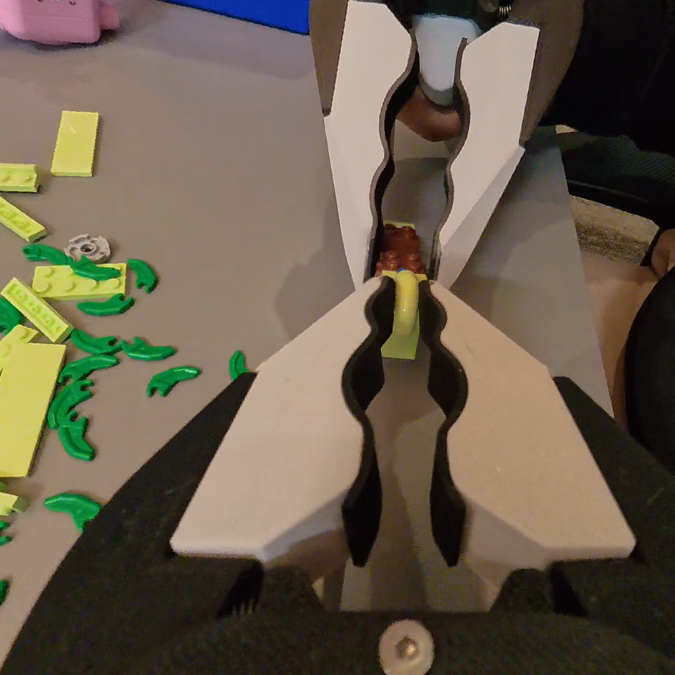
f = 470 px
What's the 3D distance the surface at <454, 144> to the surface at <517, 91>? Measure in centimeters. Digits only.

16.0

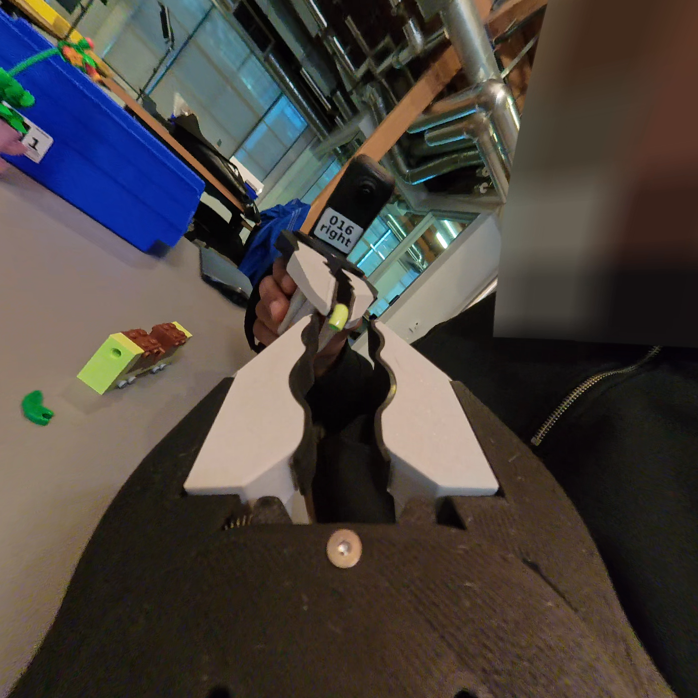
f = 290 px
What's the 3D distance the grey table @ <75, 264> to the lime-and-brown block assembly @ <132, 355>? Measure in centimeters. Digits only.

14.8

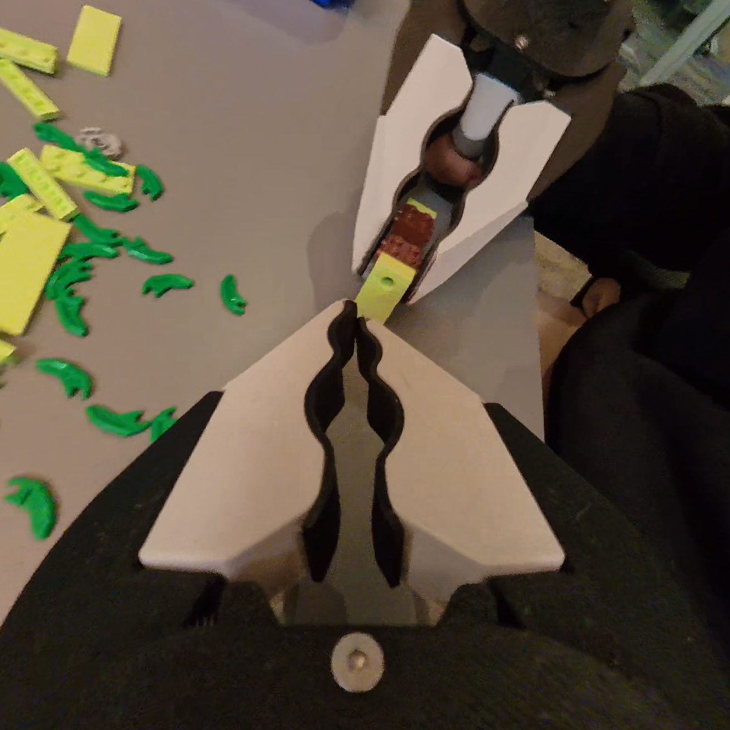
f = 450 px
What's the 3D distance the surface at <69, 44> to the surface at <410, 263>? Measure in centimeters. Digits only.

19.9

